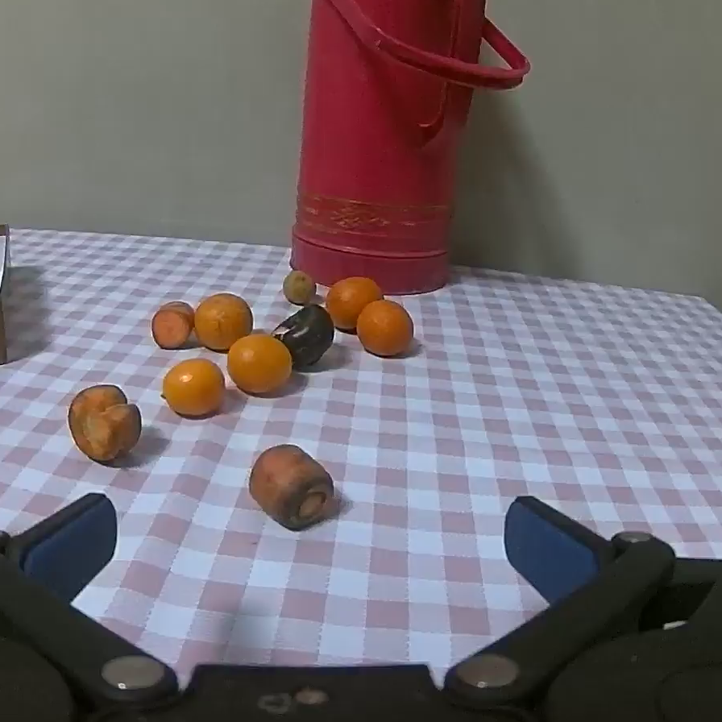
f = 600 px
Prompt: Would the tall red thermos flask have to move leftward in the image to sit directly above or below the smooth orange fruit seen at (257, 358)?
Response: Yes

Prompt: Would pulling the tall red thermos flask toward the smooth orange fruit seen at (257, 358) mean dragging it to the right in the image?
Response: No

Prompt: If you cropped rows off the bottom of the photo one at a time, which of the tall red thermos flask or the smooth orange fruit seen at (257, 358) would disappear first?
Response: The smooth orange fruit

